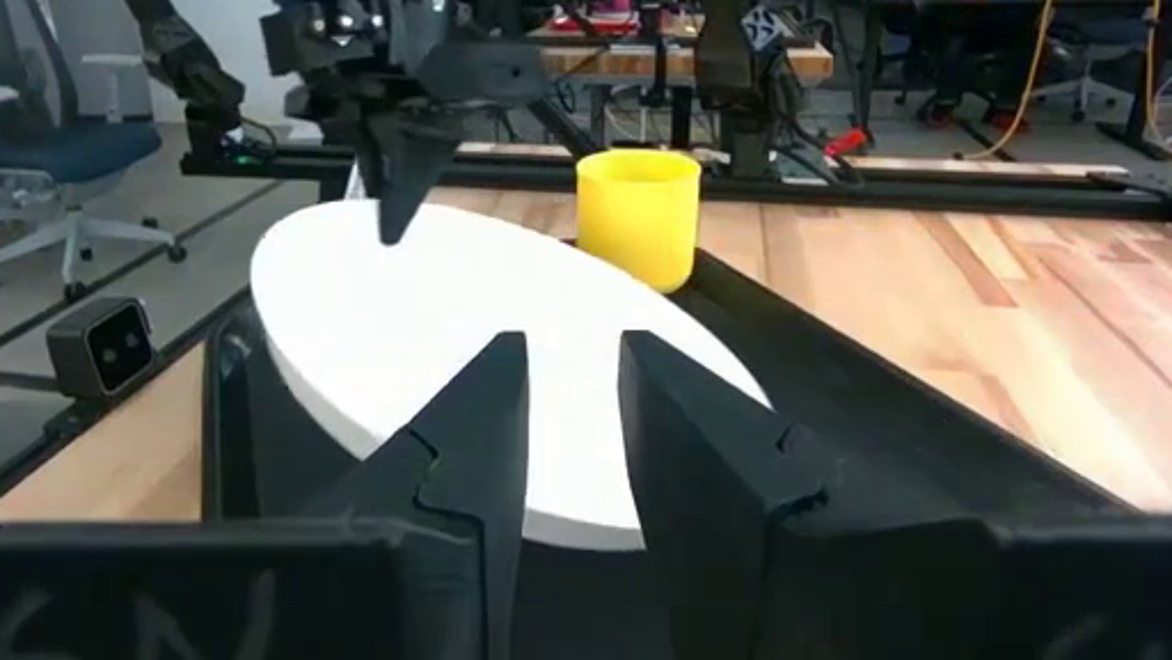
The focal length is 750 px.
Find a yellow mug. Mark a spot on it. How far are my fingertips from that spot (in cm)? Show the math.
Where the fingertips would meet: pixel (593, 374), depth ≈ 10.9 cm
Yellow mug: pixel (651, 179), depth ≈ 55.3 cm
Forward = object depth - fingertip depth = 55.3 - 10.9 = 44.4 cm
Right of the fingertips ≈ 8.6 cm
Down from the fingertips ≈ -6.8 cm
Straight-line distance = sqrt(forward^2 + right^2 + down^2) = sqrt(44.4^2 + 8.6^2 + (-6.8)^2) = 45.7 cm
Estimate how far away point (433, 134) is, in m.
0.417
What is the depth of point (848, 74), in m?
3.727
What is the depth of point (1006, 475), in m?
0.328
